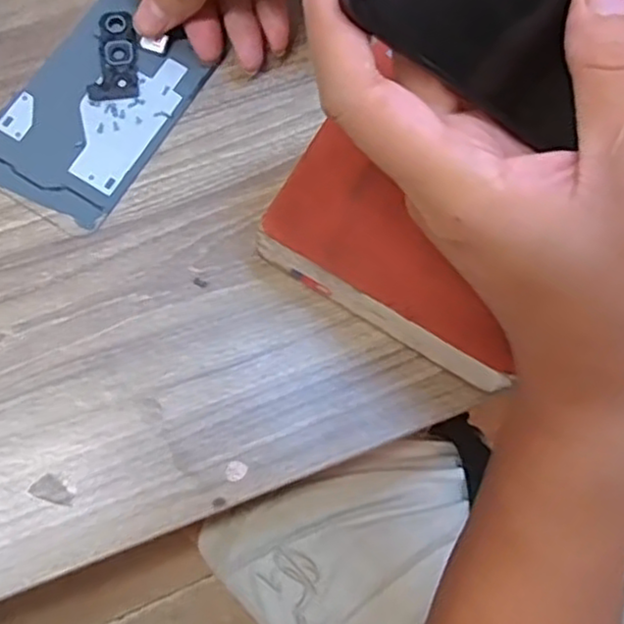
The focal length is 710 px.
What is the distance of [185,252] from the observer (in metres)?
0.309

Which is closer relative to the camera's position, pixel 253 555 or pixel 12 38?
pixel 12 38

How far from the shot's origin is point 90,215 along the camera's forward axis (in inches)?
12.07

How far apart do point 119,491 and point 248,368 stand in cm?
7.0

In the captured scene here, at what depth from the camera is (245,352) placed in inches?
11.96

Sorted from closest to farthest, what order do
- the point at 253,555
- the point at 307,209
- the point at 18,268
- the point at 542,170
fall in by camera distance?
the point at 542,170 → the point at 307,209 → the point at 18,268 → the point at 253,555

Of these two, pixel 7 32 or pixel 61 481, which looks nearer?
pixel 61 481

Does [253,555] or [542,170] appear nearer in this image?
[542,170]

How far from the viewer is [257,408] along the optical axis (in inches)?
11.80

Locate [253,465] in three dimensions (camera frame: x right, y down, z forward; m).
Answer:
(-0.025, 0.061, 0.295)

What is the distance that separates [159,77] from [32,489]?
19.0 cm

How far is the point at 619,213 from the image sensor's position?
0.202 metres

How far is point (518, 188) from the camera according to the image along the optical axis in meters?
0.204

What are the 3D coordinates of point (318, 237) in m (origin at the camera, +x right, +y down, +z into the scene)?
(0.002, -0.029, 0.273)

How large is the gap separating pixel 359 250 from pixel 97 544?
152mm

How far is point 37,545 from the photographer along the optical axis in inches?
10.91

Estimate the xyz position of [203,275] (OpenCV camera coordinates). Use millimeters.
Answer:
(-48, -17, 308)

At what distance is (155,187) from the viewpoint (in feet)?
1.029

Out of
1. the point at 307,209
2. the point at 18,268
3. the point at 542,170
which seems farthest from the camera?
the point at 18,268

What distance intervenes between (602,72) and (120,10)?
0.228 m

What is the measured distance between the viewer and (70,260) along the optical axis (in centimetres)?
30.2

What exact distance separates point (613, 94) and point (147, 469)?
21.3 centimetres

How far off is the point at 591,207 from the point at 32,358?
0.219 meters
